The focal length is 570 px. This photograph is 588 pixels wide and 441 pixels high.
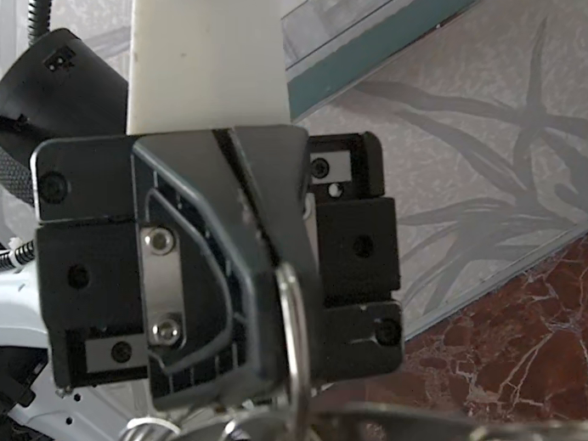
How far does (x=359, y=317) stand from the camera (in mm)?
167

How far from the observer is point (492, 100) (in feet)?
2.426

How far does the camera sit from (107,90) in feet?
0.754

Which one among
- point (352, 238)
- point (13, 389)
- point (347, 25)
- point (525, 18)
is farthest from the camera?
point (525, 18)

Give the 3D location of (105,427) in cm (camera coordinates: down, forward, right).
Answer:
(16.5, 48.5, -16.2)

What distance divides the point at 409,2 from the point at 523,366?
0.382 meters

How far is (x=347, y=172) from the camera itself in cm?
17.9

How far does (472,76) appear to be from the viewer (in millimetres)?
723

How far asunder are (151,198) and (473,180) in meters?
0.705

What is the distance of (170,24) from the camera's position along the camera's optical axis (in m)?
0.151

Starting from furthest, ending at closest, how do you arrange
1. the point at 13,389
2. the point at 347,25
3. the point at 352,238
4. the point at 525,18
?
the point at 525,18, the point at 347,25, the point at 13,389, the point at 352,238

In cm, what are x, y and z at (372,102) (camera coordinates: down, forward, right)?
(-14.0, 72.9, 9.6)

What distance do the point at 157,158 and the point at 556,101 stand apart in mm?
724

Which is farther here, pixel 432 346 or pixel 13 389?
pixel 432 346

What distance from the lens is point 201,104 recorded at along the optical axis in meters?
0.158

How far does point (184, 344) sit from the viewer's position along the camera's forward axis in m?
0.141

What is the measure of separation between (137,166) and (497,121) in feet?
2.252

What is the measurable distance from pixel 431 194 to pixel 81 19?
19.35 inches

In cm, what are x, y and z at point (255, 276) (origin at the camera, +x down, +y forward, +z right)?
(0.8, 8.8, -0.6)

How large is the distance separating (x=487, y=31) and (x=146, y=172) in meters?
0.655

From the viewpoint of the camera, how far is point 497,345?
68.1cm

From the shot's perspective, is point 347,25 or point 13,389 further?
point 347,25
